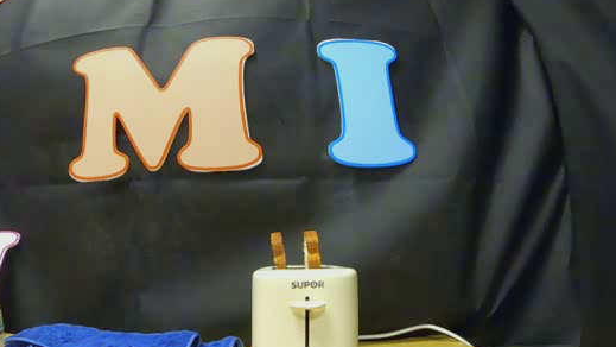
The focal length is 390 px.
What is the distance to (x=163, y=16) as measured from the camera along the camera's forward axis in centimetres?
80.5

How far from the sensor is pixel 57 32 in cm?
76.2

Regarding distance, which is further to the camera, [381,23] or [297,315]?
[381,23]

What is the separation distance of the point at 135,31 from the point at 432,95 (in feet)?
2.213

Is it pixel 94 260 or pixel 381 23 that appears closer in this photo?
pixel 94 260

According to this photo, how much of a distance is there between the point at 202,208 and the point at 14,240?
0.427 metres

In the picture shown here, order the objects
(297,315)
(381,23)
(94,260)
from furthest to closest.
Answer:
(381,23) > (94,260) > (297,315)

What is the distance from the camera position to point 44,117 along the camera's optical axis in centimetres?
70.0

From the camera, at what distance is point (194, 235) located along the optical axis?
2.263 ft

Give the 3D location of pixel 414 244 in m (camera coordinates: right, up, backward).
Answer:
(0.204, -0.141, -0.691)

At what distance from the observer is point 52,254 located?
63.8 cm

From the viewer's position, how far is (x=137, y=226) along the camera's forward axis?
67.8 centimetres

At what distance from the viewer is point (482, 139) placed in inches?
29.71

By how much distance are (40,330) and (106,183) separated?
1.169 feet

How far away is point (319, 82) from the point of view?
783mm

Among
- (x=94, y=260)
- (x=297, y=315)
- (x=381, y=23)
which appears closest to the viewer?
(x=297, y=315)

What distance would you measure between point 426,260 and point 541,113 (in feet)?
1.620

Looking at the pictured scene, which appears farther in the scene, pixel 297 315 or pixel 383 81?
pixel 383 81

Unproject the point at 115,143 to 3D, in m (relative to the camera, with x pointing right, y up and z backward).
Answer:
(-0.383, 0.085, -0.709)

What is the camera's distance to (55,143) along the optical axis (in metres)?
0.690

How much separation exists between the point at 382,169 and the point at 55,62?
0.788 metres

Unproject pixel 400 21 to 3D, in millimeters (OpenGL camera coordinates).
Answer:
(234, 423, -849)

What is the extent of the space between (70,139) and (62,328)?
44.3 cm
